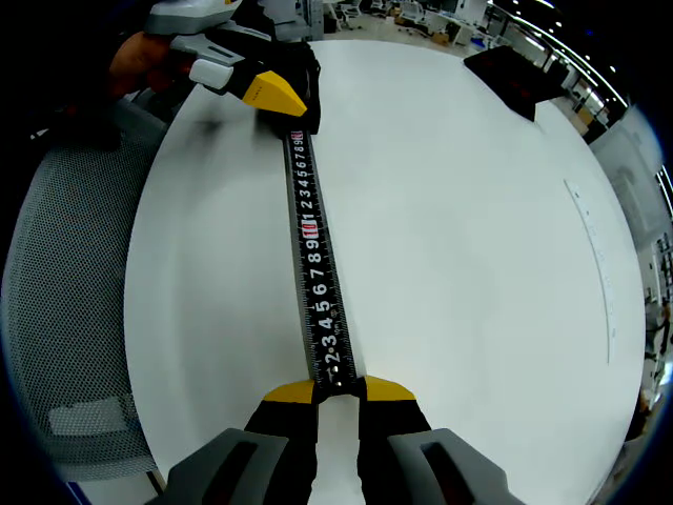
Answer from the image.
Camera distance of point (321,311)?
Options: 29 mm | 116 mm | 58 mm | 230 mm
116 mm
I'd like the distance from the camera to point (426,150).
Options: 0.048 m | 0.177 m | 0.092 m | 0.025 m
0.177 m
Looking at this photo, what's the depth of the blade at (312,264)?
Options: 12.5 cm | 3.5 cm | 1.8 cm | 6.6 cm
12.5 cm
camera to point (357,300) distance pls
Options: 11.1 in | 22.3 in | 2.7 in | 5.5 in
5.5 in
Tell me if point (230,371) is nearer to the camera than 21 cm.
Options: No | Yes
Yes
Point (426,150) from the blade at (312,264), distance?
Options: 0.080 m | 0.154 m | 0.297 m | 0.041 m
0.154 m
